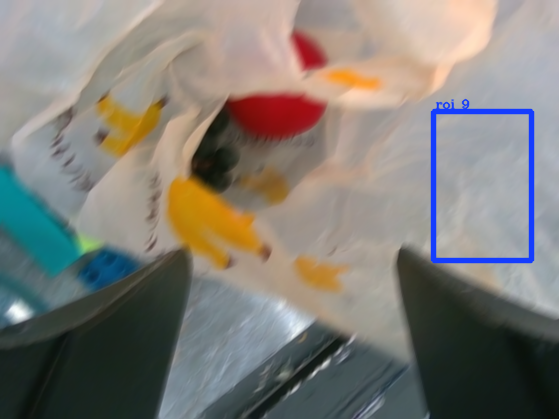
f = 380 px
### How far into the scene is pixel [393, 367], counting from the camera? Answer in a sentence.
The camera is separated from pixel [393, 367] by 35.0 cm.

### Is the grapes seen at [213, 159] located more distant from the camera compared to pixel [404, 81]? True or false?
True

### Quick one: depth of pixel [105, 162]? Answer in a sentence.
Seen from the camera, pixel [105, 162] lies at a depth of 21.0 cm.

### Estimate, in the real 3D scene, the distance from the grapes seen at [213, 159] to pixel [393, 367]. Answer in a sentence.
The straight-line distance between the grapes seen at [213, 159] and pixel [393, 367] is 25.2 cm.

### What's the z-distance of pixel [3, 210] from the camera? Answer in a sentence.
Measured from the camera, pixel [3, 210] is 25.2 cm away.

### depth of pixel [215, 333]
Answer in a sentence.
Seen from the camera, pixel [215, 333] lies at a depth of 30.2 cm.

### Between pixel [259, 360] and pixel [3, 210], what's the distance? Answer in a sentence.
In the real scene, pixel [259, 360] and pixel [3, 210] are separated by 21.3 cm, point to point.

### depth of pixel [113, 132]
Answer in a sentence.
The scene depth at pixel [113, 132] is 20.2 cm.

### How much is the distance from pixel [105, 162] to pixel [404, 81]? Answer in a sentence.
The distance of pixel [105, 162] from pixel [404, 81] is about 16.1 cm.

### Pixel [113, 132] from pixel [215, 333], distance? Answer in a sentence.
Pixel [113, 132] and pixel [215, 333] sit about 17.5 cm from each other.

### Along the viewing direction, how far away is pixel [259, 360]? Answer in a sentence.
The distance between the lens and pixel [259, 360] is 31.3 cm.

